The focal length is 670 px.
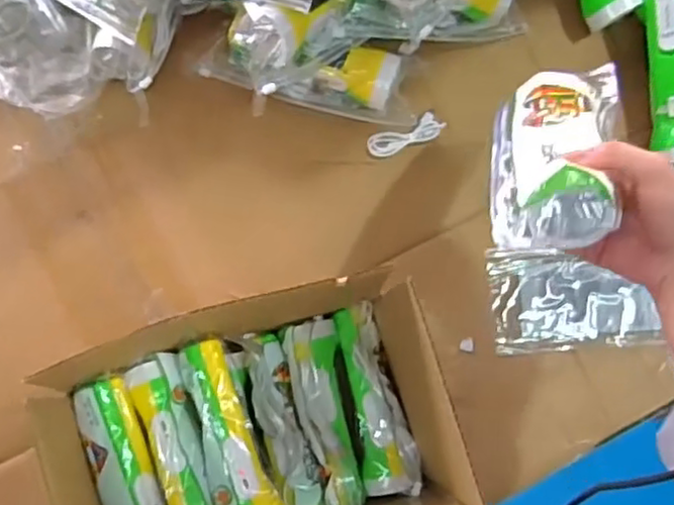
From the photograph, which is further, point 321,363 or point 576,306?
point 576,306

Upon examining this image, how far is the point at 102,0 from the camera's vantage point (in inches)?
24.14

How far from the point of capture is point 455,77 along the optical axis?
714 millimetres

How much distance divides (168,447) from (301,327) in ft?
0.50

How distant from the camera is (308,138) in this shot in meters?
0.69

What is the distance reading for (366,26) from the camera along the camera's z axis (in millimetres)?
681

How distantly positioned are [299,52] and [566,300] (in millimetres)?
355

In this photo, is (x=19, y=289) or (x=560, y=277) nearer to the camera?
(x=19, y=289)

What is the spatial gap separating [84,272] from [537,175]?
41.2 cm

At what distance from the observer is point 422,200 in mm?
682

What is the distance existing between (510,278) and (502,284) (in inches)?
0.71

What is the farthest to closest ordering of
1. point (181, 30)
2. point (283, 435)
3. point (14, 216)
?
point (181, 30), point (14, 216), point (283, 435)

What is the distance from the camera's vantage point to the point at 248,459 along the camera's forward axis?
1.620 feet

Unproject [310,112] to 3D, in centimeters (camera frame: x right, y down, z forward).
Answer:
(-2.8, -13.9, 69.2)

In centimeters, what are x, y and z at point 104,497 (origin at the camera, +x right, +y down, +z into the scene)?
(-17.9, 18.9, 48.6)

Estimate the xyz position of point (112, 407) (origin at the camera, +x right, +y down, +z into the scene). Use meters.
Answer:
(-0.173, 0.119, 0.494)

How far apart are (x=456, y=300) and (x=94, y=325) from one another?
0.35 metres

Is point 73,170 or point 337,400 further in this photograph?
point 73,170

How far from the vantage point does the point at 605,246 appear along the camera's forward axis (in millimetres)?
506

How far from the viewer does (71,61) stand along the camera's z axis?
2.163ft

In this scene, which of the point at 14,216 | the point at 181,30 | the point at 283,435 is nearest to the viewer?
the point at 283,435

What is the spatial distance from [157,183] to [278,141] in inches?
5.05

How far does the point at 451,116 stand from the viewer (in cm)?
69.9
